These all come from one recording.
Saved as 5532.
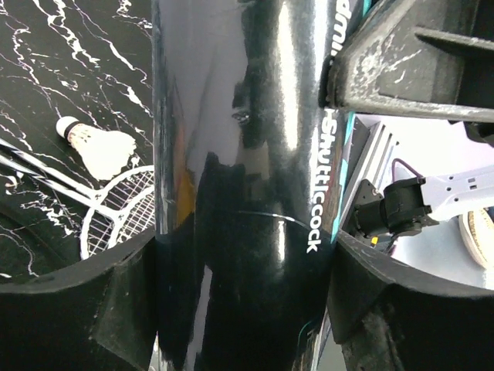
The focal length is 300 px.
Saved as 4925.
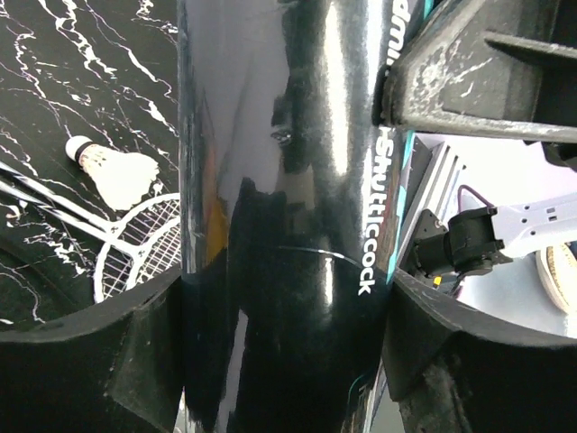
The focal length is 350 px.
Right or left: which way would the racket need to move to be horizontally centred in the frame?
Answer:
Right
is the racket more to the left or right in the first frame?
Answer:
Left
